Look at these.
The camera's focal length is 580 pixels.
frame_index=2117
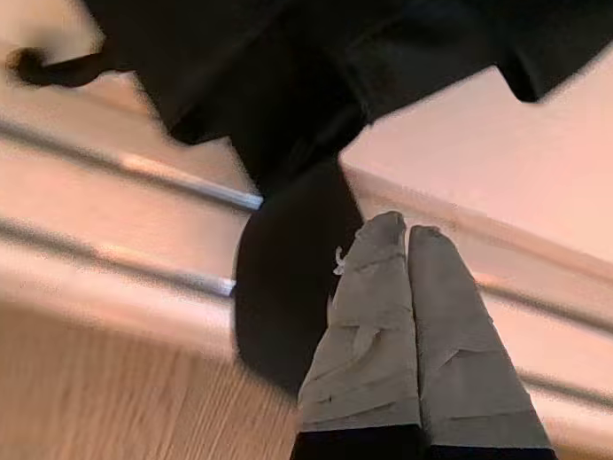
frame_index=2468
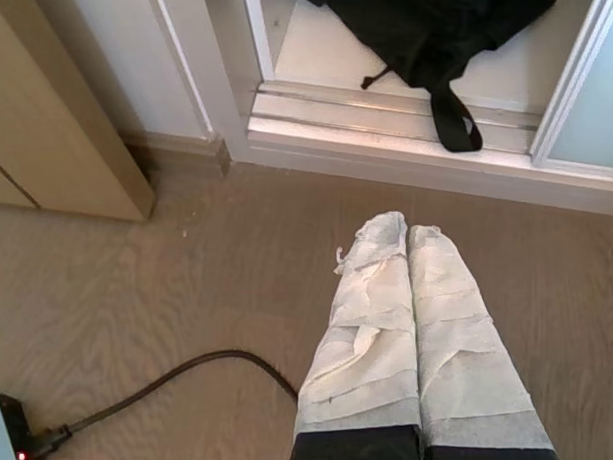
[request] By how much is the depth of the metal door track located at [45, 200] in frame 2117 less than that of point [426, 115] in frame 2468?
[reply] 541 millimeters
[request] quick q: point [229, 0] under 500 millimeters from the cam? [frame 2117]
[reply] Yep
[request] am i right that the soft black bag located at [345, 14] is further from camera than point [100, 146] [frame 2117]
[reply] Nope
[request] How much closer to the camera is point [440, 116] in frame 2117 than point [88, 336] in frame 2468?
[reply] 497 millimeters
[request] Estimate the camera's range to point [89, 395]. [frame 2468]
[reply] 742 millimeters
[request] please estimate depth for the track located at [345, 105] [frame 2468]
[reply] 832 millimeters
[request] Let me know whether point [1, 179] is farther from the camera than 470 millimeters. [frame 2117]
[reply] Nope
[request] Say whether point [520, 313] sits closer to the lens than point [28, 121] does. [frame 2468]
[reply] Nope
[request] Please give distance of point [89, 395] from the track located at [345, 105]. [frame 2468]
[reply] 520 millimeters
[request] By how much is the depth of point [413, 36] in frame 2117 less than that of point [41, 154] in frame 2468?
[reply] 479 millimeters
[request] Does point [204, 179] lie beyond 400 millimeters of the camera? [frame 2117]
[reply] Nope
